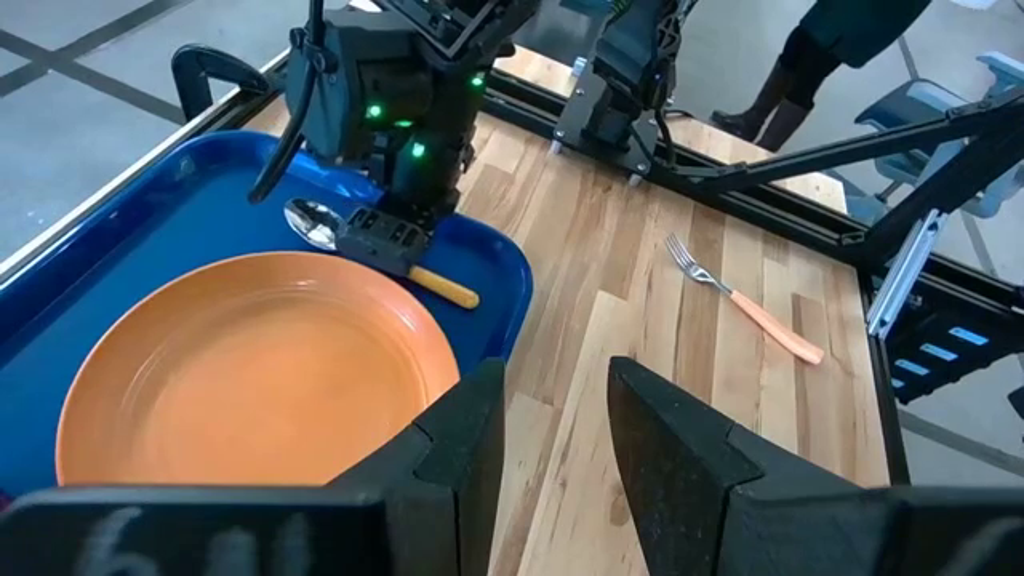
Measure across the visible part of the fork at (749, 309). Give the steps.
True size ≈ 20.2 cm
Opposite edges: (666, 244), (818, 362)
Size in the image = √((818 − 666)² + (362 − 244)²) = 192 px
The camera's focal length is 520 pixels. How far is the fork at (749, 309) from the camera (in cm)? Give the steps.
Depth = focal length × true size / size in the image = 520 × 20.2 / 192 = 54.7 cm
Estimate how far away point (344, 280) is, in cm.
43.0
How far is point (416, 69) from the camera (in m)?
0.31
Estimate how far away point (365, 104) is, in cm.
29.1
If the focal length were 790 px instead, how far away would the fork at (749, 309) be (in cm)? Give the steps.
Depth = focal length × true size / size in the image = 790 × 20.2 / 192 = 83.1 cm
